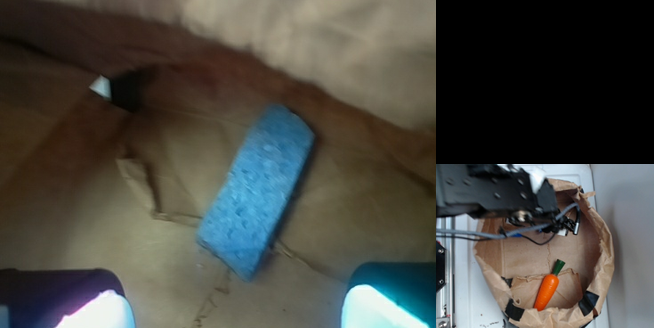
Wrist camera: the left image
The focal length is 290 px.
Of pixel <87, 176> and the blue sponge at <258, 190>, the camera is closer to the blue sponge at <258, 190>.
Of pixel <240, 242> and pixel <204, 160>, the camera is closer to pixel <240, 242>.
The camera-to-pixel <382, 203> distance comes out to 0.126 m.
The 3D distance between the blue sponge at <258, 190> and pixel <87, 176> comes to 0.089 m.
